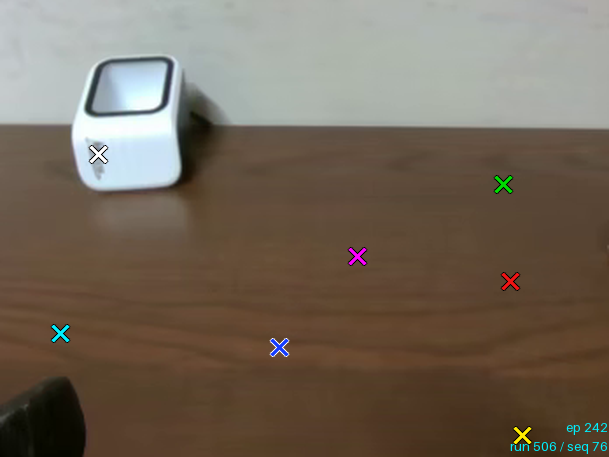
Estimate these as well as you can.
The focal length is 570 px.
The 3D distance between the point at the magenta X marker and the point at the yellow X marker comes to 6.8 in.
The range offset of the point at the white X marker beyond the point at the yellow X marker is 8.2 in.
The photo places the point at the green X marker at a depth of 19.1 in.
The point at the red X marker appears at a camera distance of 14.8 in.
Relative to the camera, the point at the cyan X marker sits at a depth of 14.5 in.
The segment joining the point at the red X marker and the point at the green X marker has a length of 5.4 in.
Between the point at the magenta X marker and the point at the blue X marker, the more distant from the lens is the point at the magenta X marker.
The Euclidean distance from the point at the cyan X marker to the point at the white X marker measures 6.8 in.
